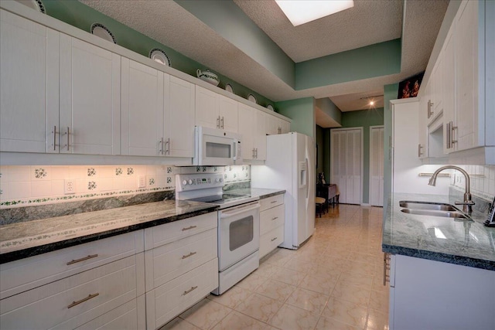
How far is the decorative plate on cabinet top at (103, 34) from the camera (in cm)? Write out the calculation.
Opposite edges: (90, 30), (115, 40)
True size ~ 21.9 cm
Size in the image = sqrt((115 - 90)**2 + (40 - 30)**2) = 27 px
Focal length ~ 220 px
Distance from the camera = focal length * true size / size in the image = 220 * 21.9 / 27 = 178.4 cm
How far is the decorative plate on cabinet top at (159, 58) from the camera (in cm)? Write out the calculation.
Opposite edges: (149, 54), (170, 62)
True size ~ 22.6 cm
Size in the image = sqrt((170 - 149)**2 + (62 - 54)**2) = 22 px
Distance from the camera = focal length * true size / size in the image = 220 * 22.6 / 22 = 226.0 cm
